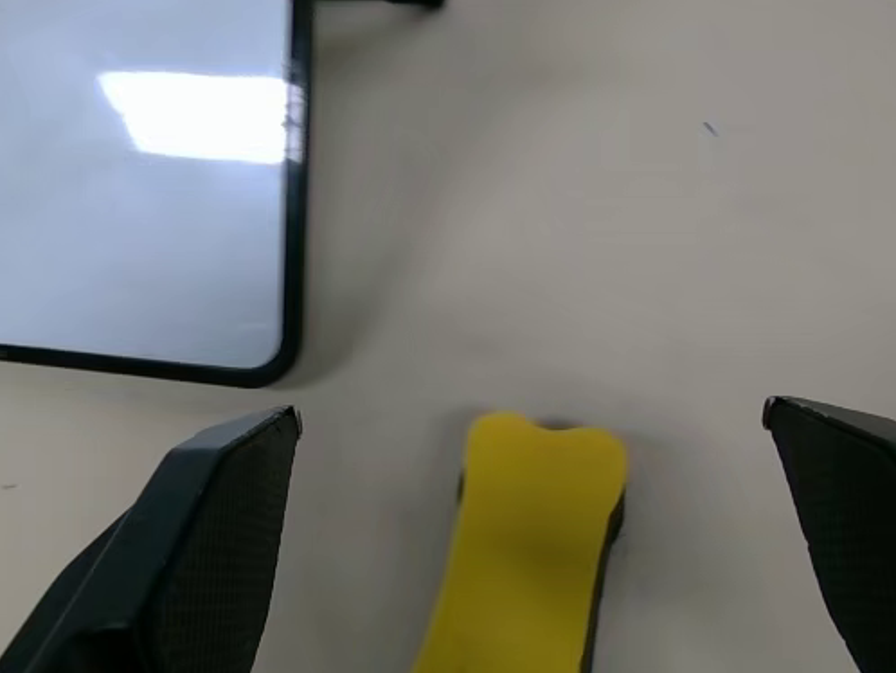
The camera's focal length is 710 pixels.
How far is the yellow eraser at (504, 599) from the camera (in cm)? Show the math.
Real size ≈ 3.1 cm
Endpoints: (441, 588), (596, 617)
Apparent size = √((596 − 441)² + (617 − 588)²) = 158 px
Depth = focal length × real size ÷ apparent size = 710 × 3.1 ÷ 158 = 13.9 cm
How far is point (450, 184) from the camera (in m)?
0.158
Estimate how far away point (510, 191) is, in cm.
15.8
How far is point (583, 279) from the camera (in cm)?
15.8
